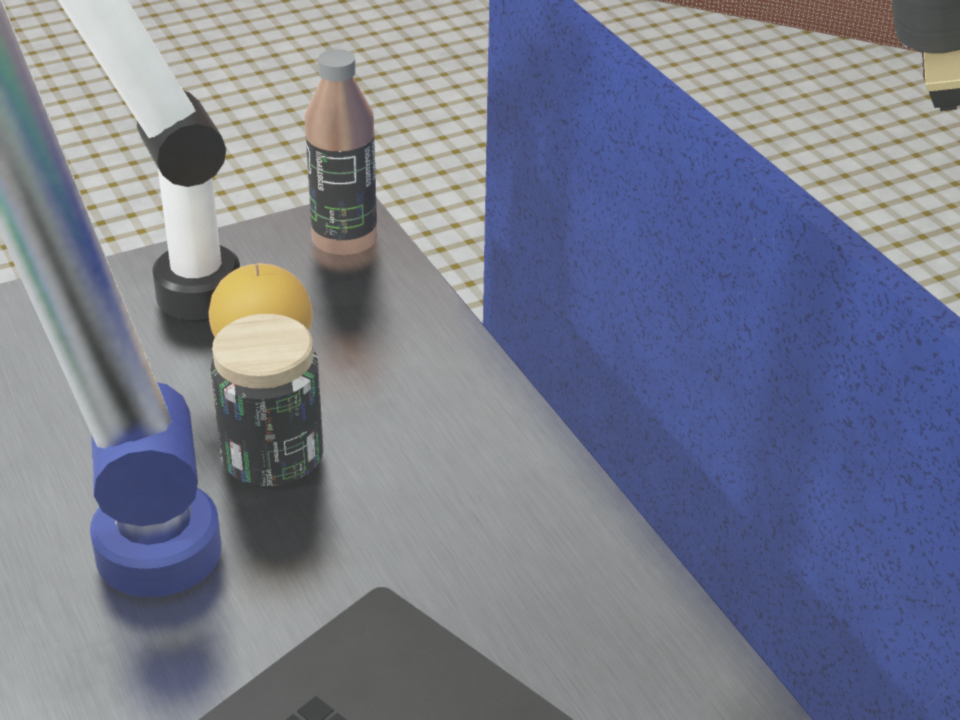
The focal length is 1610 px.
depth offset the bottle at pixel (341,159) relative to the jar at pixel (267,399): 0.2 m.
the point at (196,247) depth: 1.3 m.
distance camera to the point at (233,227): 1.4 m.
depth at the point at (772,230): 1.1 m.
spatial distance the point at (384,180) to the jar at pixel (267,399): 1.9 m.
